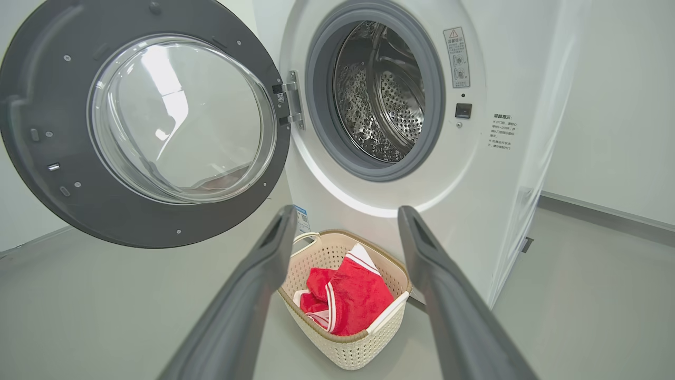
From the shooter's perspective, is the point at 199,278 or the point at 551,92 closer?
the point at 551,92

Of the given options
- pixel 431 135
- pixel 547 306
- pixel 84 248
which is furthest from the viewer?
pixel 84 248

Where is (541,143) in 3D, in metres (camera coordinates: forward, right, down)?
(0.388, 0.312, -0.104)

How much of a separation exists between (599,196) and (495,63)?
0.738 meters

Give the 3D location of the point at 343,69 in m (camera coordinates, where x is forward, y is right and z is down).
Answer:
(0.507, 0.010, -0.277)

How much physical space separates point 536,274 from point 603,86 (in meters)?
0.517

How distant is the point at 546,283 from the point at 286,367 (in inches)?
25.45

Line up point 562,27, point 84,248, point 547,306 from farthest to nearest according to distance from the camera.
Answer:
1. point 84,248
2. point 547,306
3. point 562,27

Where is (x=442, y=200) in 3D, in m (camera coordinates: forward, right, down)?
(0.436, 0.175, -0.018)

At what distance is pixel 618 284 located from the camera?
59.5cm

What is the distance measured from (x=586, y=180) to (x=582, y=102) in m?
0.231

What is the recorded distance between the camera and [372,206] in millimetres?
560

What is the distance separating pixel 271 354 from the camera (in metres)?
0.545

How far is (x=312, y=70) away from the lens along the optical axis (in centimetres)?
50.8

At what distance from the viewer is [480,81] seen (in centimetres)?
33.5

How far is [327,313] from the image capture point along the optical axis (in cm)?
53.9

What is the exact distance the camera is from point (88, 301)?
707mm

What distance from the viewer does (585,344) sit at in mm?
490

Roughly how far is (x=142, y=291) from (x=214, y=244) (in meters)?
0.242

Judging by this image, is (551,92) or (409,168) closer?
(551,92)

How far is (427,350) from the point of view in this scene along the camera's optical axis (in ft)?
1.713

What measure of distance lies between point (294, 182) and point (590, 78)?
83.1 cm

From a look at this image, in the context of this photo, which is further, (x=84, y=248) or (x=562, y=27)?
(x=84, y=248)
